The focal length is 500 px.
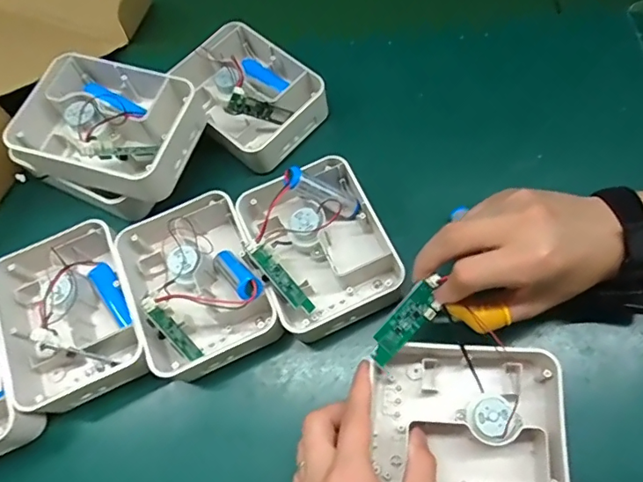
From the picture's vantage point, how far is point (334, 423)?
332 millimetres

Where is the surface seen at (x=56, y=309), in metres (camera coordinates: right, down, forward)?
(-0.205, 0.053, 0.408)

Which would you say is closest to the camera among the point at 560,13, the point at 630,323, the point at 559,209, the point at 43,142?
the point at 559,209

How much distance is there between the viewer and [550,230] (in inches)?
11.03

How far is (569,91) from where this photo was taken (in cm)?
59.3

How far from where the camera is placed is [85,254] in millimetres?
430

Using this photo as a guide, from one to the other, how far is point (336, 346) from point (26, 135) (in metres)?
0.297

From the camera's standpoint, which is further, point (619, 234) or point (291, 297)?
point (291, 297)

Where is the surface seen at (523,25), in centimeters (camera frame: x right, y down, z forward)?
(24.8, -26.4, 59.4)

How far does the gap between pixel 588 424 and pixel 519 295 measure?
13.8cm

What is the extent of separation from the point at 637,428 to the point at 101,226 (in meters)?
0.441

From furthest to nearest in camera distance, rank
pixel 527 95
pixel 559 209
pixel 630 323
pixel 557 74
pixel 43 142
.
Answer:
pixel 527 95 > pixel 557 74 > pixel 43 142 > pixel 630 323 > pixel 559 209

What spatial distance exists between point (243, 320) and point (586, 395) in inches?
10.66

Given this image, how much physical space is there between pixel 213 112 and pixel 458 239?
0.944ft

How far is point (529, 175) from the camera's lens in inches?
31.46

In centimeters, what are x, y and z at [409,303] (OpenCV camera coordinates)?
(5.9, 4.2, 32.8)

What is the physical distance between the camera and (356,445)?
299 mm

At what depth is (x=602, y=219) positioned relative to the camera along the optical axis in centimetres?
30.5

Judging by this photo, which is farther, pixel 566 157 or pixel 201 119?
pixel 566 157

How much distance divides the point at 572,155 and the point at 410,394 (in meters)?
0.504

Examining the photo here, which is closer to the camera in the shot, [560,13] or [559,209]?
[559,209]

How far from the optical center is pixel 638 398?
14.02 inches

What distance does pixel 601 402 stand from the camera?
360 mm
